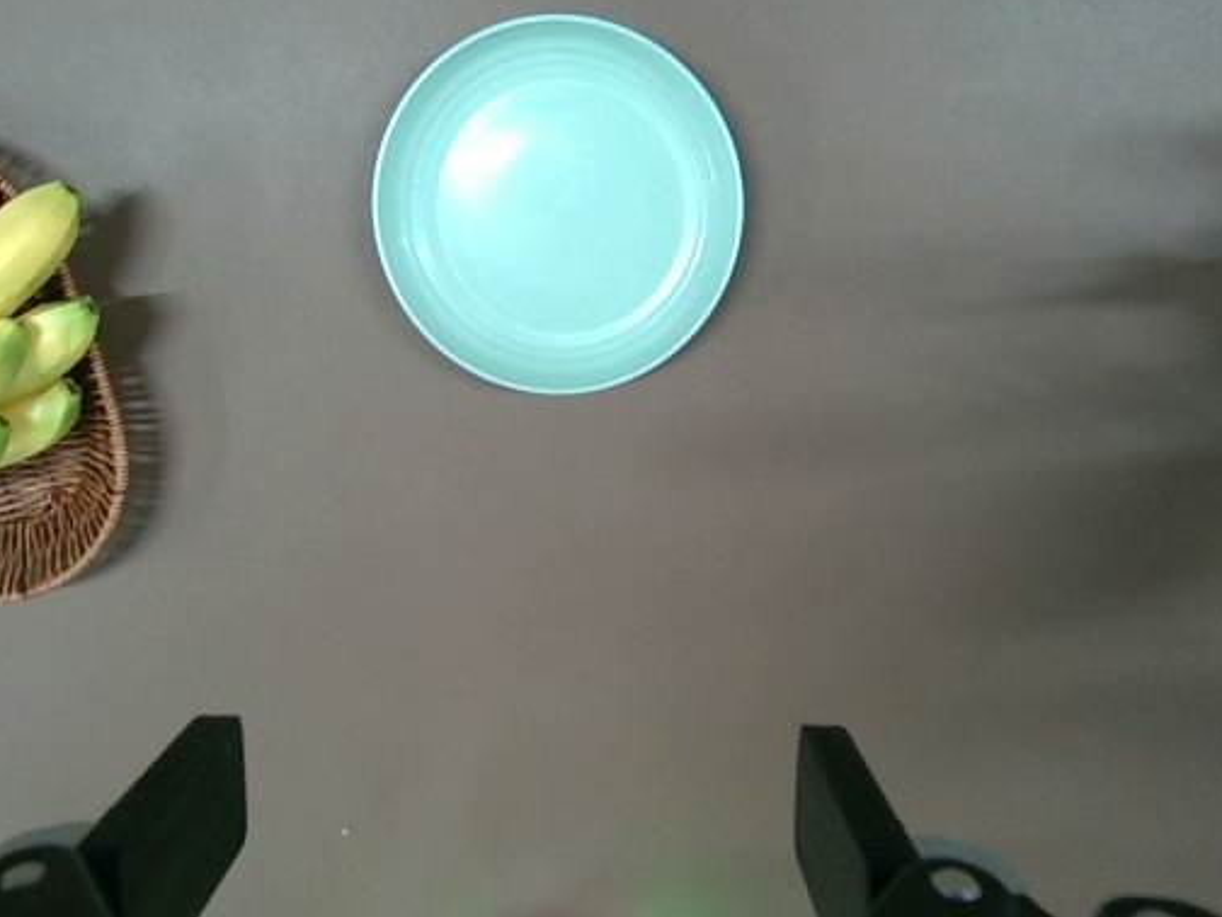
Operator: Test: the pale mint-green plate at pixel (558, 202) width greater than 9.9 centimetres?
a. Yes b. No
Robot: a
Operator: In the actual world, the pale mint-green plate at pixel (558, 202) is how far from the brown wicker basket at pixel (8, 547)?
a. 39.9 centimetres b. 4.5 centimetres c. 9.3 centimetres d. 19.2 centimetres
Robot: a
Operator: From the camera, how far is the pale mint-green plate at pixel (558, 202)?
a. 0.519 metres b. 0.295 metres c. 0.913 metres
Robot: a
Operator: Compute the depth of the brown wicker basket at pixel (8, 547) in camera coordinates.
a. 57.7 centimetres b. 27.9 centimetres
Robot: a
